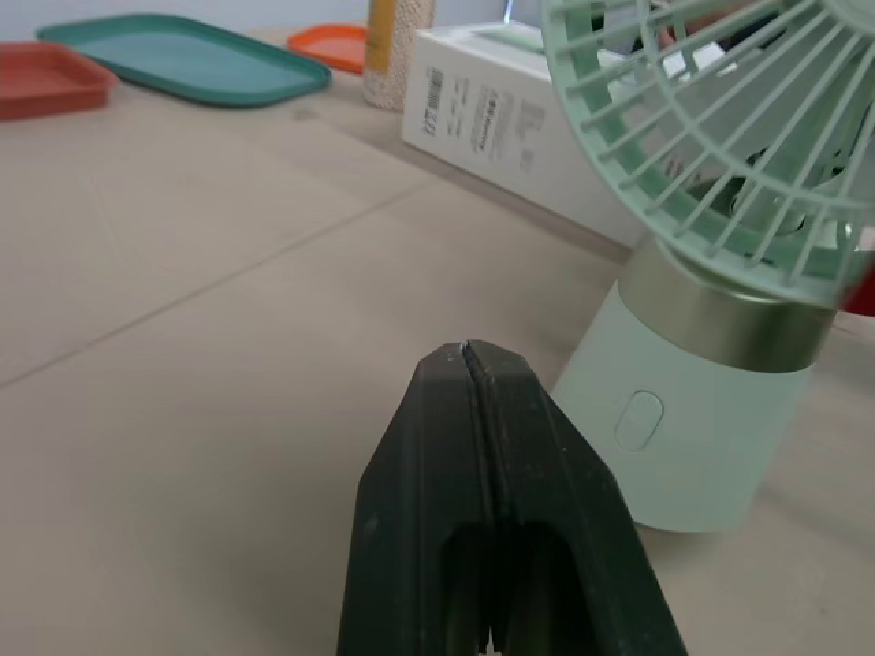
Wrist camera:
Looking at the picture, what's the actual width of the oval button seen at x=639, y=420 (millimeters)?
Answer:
approx. 11 millimeters
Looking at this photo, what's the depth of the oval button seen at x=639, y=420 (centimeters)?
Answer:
approx. 18 centimeters
